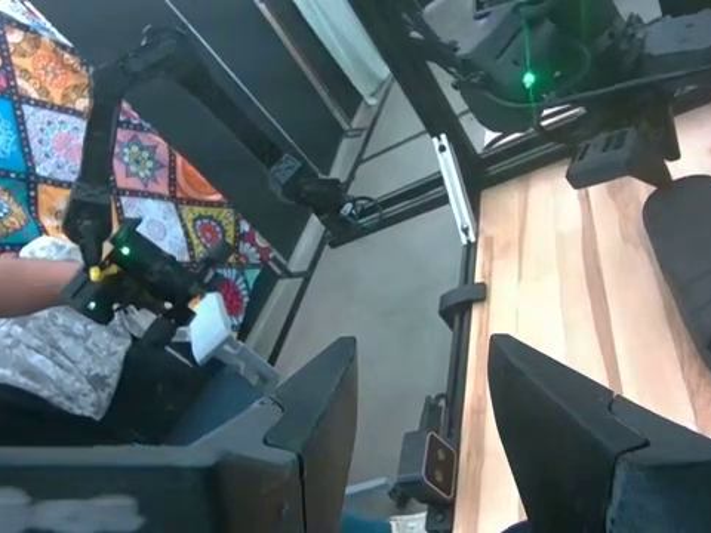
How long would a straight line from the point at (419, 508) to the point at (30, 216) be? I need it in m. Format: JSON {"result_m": 1.91}
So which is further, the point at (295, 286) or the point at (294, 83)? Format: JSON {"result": "point at (294, 83)"}
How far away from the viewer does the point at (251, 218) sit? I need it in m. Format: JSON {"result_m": 2.77}
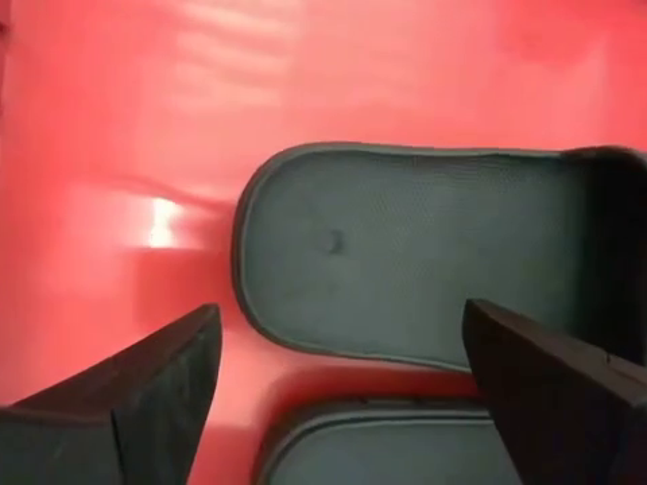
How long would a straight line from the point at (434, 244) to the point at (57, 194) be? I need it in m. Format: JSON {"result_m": 0.14}
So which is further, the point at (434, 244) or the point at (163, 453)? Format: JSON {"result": "point at (434, 244)"}
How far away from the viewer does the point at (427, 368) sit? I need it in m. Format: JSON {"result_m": 0.18}
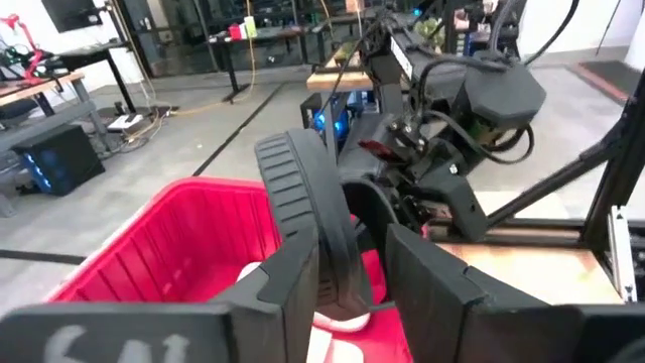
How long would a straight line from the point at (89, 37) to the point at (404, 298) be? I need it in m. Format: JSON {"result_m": 4.65}
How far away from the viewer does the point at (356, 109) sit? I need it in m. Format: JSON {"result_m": 3.00}
